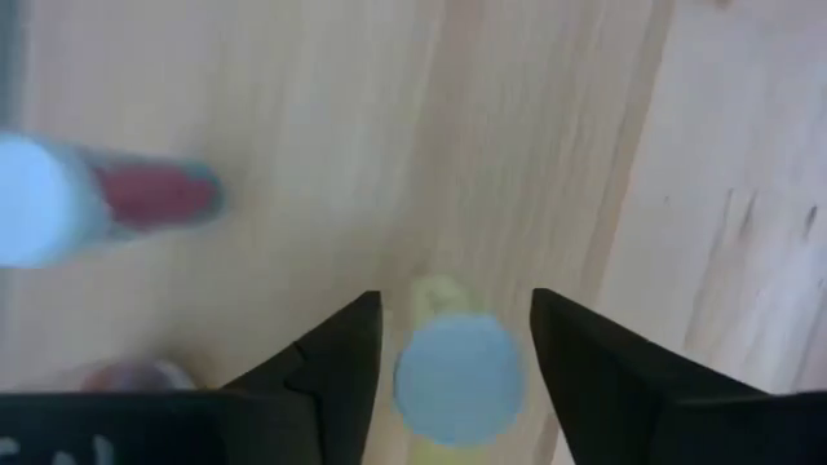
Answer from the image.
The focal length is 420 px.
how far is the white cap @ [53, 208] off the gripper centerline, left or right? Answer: 8.2 centimeters to the left.
